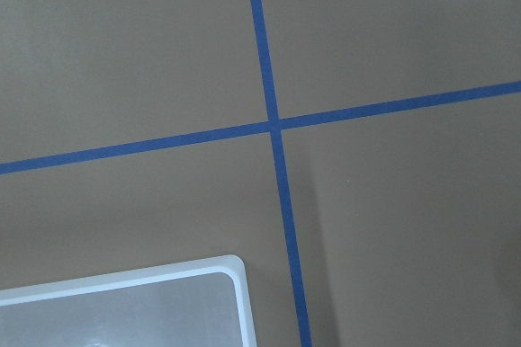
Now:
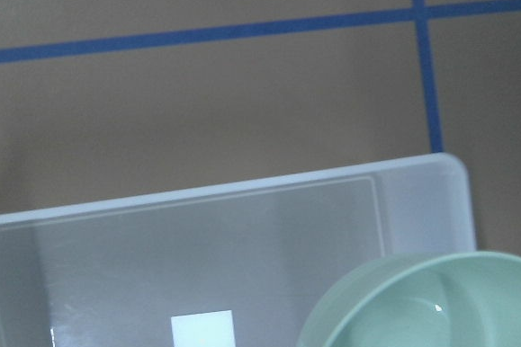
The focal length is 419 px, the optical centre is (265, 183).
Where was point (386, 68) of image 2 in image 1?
[247, 171]
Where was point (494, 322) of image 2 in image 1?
out of view
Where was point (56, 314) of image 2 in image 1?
out of view
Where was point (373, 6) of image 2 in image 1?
[235, 122]
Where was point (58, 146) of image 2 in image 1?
out of view
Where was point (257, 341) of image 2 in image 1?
out of view
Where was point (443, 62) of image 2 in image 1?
[295, 164]
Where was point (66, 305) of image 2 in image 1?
out of view
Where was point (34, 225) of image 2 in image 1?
out of view
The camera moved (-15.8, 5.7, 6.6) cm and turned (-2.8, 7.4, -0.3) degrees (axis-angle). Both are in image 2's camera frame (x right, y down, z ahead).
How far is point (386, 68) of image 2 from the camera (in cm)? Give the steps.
Match in image 1: (247, 171)
Lens distortion: small
With the camera's turn undone = (247, 171) rotated by (2.8, -7.4, 0.3) degrees = (192, 150)
Disparity in x = 192 − 386 = -194 px
Pixels from centre = 192 − 265 = -73 px
Depth = (focal length × move right − pixels from centre × move ahead) ÷ disparity = (419 × (-15.8) − (-73) × 6.6) ÷ (-194) = (-6620.2 − (-481.8)) ÷ (-194) = -6138.4 ÷ (-194) = 31.6 cm
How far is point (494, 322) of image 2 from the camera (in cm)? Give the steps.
Match in image 1: out of view, so can't triangulate
Estimated depth ≈ 20.3 cm
